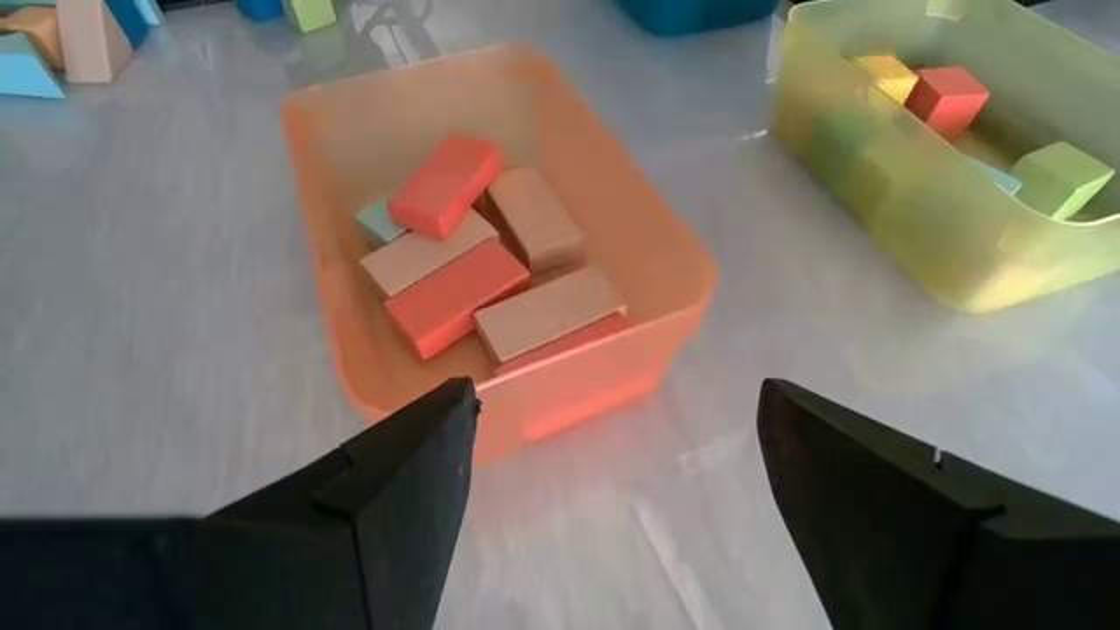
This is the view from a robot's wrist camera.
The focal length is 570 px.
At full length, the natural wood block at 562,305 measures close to 62 mm.
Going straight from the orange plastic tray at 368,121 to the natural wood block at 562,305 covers 133 mm.
